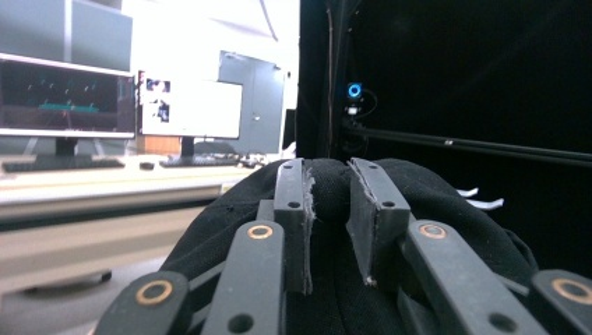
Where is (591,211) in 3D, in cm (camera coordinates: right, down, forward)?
(79.8, 12.0, 80.9)

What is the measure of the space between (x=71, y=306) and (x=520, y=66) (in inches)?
82.00

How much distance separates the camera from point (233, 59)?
12.160 feet

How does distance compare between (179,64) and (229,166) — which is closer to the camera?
(229,166)

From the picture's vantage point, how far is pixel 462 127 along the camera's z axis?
103.2cm

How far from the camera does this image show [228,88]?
211.0 cm

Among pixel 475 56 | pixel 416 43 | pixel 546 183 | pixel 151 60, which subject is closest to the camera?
pixel 546 183

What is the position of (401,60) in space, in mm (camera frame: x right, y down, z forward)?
(424, -422, 1195)

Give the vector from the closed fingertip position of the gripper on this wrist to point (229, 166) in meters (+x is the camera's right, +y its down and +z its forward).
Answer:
(-0.454, -0.007, 1.957)

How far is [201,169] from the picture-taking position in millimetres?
1859

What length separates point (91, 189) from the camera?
1.27 m

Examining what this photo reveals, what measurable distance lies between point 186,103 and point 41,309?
4.255ft

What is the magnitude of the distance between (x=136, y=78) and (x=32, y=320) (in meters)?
1.29

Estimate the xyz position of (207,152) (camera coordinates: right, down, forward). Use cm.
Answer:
(-65.9, -10.6, 228.4)

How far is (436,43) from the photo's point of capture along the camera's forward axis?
1.09 meters

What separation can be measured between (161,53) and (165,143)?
1.64m

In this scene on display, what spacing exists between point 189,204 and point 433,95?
1206 millimetres

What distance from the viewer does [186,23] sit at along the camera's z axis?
11.022 ft

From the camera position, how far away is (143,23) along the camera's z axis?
3051mm

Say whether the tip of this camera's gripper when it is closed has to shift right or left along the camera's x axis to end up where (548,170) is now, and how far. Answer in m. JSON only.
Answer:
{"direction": "right", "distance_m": 0.724}

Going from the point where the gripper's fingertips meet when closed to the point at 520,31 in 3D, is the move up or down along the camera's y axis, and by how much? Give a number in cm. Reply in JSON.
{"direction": "up", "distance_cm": 42.2}

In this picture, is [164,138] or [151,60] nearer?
[164,138]

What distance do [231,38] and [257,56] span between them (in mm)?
429

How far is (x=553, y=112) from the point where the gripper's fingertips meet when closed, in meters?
1.06

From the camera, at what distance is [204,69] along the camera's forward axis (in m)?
3.60

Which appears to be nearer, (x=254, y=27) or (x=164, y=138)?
(x=164, y=138)

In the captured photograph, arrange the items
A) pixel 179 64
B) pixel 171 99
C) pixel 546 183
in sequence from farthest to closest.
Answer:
1. pixel 179 64
2. pixel 171 99
3. pixel 546 183
